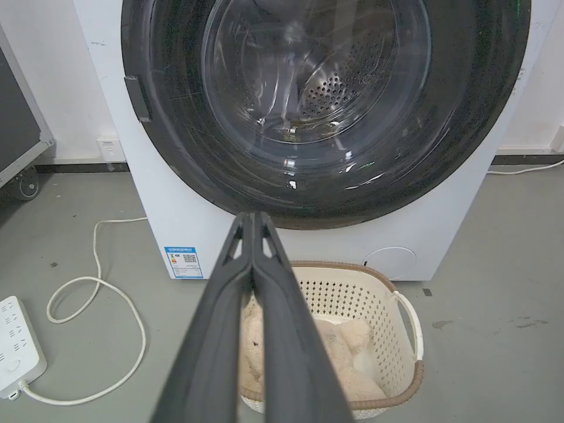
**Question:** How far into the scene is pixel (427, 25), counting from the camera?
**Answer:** approx. 14.2 inches

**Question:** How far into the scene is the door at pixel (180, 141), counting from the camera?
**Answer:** approx. 16.3 inches

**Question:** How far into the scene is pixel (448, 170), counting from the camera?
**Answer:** approx. 16.9 inches

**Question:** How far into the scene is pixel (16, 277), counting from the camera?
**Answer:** approx. 28.4 inches

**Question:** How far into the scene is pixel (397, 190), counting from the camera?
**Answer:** approx. 18.0 inches

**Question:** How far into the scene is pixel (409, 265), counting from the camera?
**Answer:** approx. 25.3 inches

